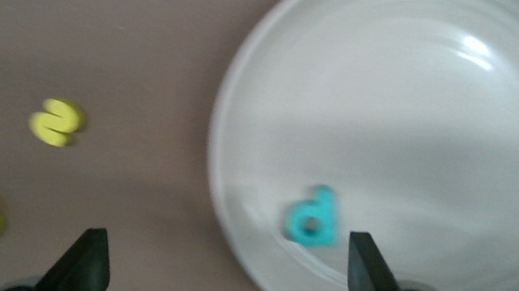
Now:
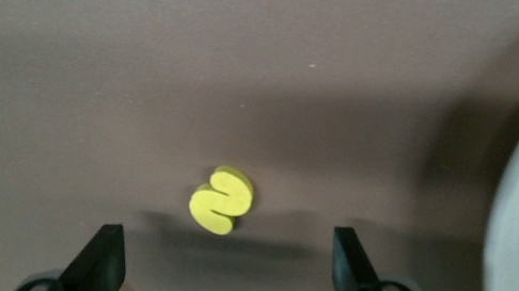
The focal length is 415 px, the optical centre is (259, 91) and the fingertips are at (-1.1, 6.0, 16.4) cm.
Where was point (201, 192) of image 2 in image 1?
[37, 113]
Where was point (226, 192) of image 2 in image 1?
[58, 114]
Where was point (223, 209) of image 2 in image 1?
[55, 126]
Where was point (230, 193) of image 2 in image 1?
[61, 115]
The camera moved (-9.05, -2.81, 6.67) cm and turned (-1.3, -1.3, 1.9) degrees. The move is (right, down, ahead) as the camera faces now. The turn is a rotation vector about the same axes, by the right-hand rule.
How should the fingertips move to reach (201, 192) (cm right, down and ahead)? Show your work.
Match in image 1: (37, 113)
Lens distortion: small
Without the rotation = (37, 113) rotated by (1.3, 1.3, -1.9) degrees = (50, 110)
Shift in x = 50 - 201 = -151 px
Pixels from centre = 50 - 259 = -209 px
Depth = (focal length * move right - pixels from centre * move ahead) / shift = (415 * (-9.05) - (-209) * 6.67) / (-151) = (-3755.75 - (-1394.03)) / (-151) = -2361.72 / (-151) = 15.6 cm
Right of the camera = (x - centre x) * depth / focal length = (201 - 259) * 15.6 / 415 = -2.2 cm
Down from the camera = (y - centre y) * depth / focal length = (192 - 91) * 15.6 / 415 = 3.8 cm
Offset = (right, down, depth) - fingertips = (-2.2, 3.8, 15.6) - (-1.1, 6.0, 16.4) = (-1.1, -2.2, -0.8) cm
Would closing now pinch that exact spot? no
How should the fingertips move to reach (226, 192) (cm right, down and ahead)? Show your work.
Match in image 1: (58, 114)
Lens distortion: small
Without the rotation = (58, 114) rotated by (1.3, 1.3, -1.9) degrees = (70, 111)
Shift in x = 70 - 226 = -156 px
Pixels from centre = 70 - 259 = -189 px
Depth = (focal length * move right - pixels from centre * move ahead) / shift = (415 * (-9.05) - (-189) * 6.67) / (-156) = (-3755.75 - (-1260.63)) / (-156) = -2495.12 / (-156) = 16.0 cm
Right of the camera = (x - centre x) * depth / focal length = (226 - 259) * 16.0 / 415 = -1.3 cm
Down from the camera = (y - centre y) * depth / focal length = (192 - 91) * 16.0 / 415 = 3.9 cm
Offset = (right, down, depth) - fingertips = (-1.3, 3.9, 16.0) - (-1.1, 6.0, 16.4) = (-0.2, -2.1, -0.4) cm
Would closing now pinch that exact spot? no
